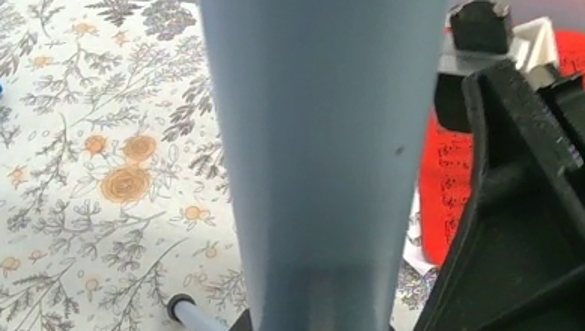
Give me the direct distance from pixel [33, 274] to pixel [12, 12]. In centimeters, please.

They're about 33.5 cm apart.

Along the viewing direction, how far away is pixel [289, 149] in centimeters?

Its depth is about 6.3 cm.

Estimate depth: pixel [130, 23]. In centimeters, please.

Somewhere near 68.3 cm.

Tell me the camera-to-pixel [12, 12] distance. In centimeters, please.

It's 70.1 cm away.

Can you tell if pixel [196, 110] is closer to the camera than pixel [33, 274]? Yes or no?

No.

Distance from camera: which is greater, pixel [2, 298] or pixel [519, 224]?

That's pixel [2, 298].

